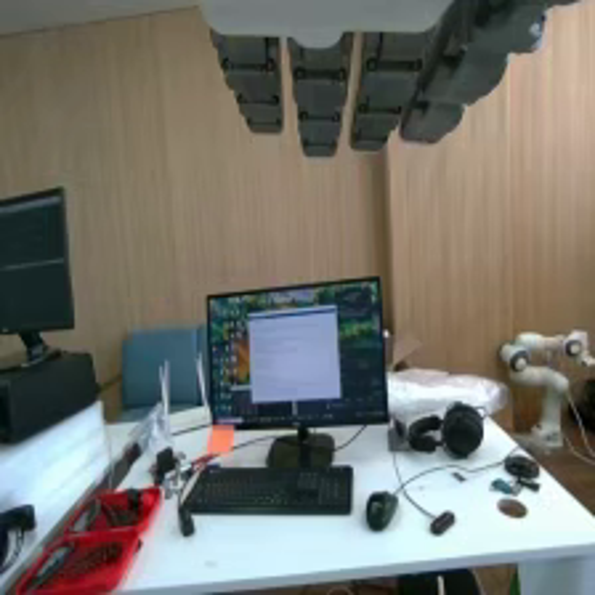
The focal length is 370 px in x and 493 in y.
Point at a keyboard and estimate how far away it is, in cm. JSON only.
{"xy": [269, 490], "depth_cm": 97.2}
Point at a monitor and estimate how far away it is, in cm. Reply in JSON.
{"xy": [296, 351], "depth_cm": 111.9}
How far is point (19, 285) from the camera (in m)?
1.12
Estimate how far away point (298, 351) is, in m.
1.12
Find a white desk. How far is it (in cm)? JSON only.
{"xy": [253, 559], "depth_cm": 78.7}
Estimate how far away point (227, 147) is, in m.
2.72
